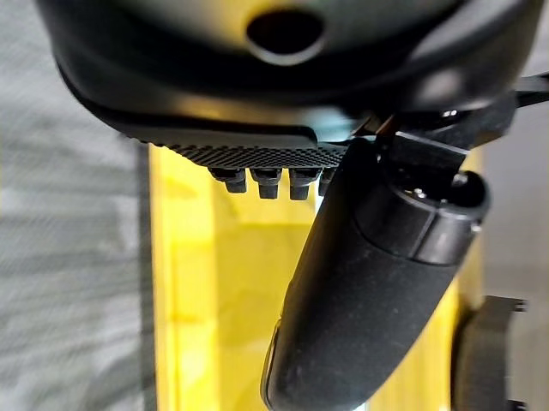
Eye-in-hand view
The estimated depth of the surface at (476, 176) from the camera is 6 centimetres.
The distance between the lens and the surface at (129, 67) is 4 centimetres.
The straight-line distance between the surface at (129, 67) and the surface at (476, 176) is 8 centimetres.
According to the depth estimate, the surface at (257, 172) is 16 centimetres from the camera.
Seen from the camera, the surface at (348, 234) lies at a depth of 6 centimetres.
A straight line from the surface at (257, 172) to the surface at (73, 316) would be 53 centimetres long.
